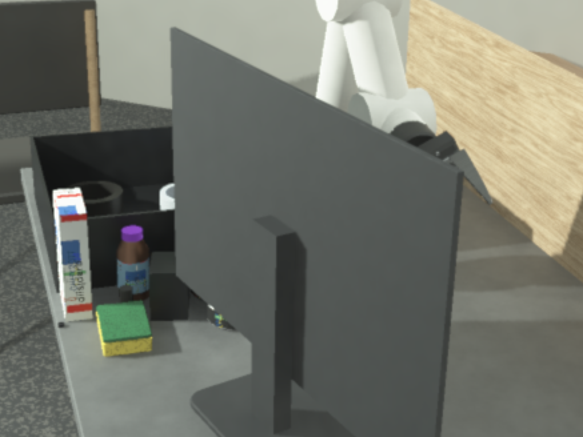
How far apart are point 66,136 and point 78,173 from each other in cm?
7.8

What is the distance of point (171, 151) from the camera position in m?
2.033

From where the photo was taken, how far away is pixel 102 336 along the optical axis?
1.477 m

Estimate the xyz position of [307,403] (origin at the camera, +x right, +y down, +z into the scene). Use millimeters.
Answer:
(21, 240, 1359)

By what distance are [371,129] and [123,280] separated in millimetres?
698

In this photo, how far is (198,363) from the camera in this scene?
1.465 m

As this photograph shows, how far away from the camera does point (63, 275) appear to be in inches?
60.39

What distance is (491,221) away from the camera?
1.924 metres

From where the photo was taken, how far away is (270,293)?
1228 mm

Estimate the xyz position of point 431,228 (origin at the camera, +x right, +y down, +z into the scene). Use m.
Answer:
(0.132, 0.010, 0.973)

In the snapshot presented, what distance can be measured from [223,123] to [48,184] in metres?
0.778

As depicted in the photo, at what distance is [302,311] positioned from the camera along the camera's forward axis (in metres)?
1.225

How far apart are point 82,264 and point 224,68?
424 millimetres

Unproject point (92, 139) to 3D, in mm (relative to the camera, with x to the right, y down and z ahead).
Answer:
(-370, -149, 1977)

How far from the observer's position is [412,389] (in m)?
1.055

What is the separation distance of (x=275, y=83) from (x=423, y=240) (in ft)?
0.958

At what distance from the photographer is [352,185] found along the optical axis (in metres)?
1.076
